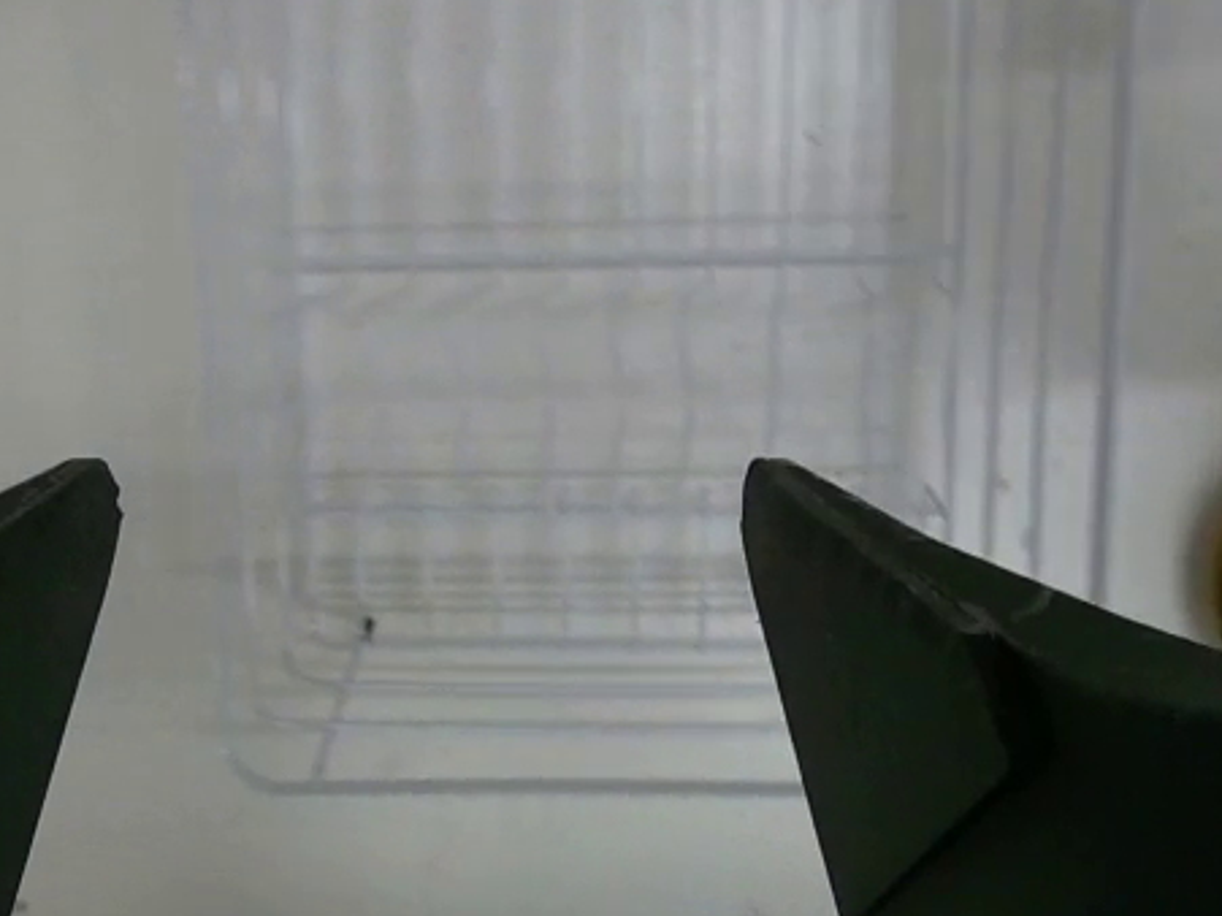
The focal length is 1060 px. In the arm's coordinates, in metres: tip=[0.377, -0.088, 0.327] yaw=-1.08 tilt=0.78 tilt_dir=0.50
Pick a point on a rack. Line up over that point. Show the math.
Rack: pixel (657, 115)
Spot straight below the gripper: (461, 323)
Gap right in the image: about 0.085 m
Gap up in the image: about 0.089 m
Image right, in the arm's axes = (cos(yaw), sin(yaw)) = (cos(-1.08), sin(-1.08)) = (0.471, -0.882)
Image up, in the arm's axes = (-sin(yaw), cos(yaw)) = (0.882, 0.471)
Move = gap right * image right + gap up * image up = 0.085 * (0.471, -0.882) + 0.089 * (0.882, 0.471) = (0.119, -0.033) m
Target = tip + move = (0.377, -0.088) + (0.119, -0.033) = (0.496, -0.121) m
Length of the move = sqrt(0.119^2 + (-0.033)^2) = 0.123 m
Already lined up (within 0.02 m)? 0.123 >= 0.02, so no
